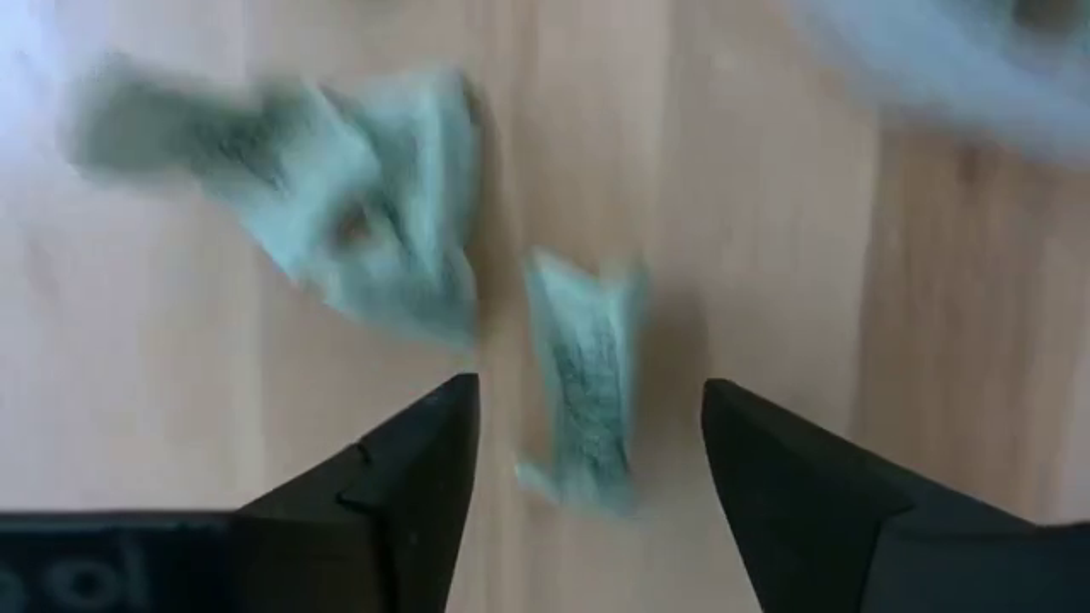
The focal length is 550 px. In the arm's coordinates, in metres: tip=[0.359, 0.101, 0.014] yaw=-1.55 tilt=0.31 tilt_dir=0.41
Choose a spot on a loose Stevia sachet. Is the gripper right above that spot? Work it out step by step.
Loose Stevia sachet: at (585, 401)
Where the gripper would land: (602, 396)
Offset right in the picture ≈ -0.004 m
Offset up in the picture ≈ -0.002 m
Picture right, in the arm's axes = (cos(yaw), sin(yaw)) = (cos(-1.55), sin(-1.55)) = (0.021, -1.000)
Picture up, in the arm's axes = (-sin(yaw), cos(yaw)) = (1.000, 0.021)
Move = offset right * picture right + offset up * picture up = -0.004 * (0.021, -1.000) + (-0.002) * (1.000, 0.021) = (-0.002, 0.004) m
Goal = tip + move = (0.359, 0.101) + (-0.002, 0.004) = (0.357, 0.105) m
Distance to move = sqrt((-0.002)^2 + 0.004^2) = 0.004 m
Lined up (within 0.02 m)? 0.004 < 0.02, so yes
